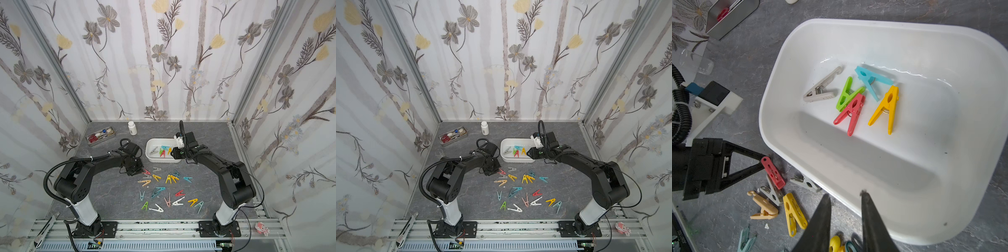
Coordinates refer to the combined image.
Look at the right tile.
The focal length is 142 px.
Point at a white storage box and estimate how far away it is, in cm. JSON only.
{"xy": [791, 43], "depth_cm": 19.7}
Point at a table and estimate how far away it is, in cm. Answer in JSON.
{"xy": [998, 13], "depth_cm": 15.3}
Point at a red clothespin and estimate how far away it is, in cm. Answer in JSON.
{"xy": [773, 173], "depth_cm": 24.1}
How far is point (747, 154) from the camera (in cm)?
23.0
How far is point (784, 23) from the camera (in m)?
0.315
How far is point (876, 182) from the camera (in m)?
0.175
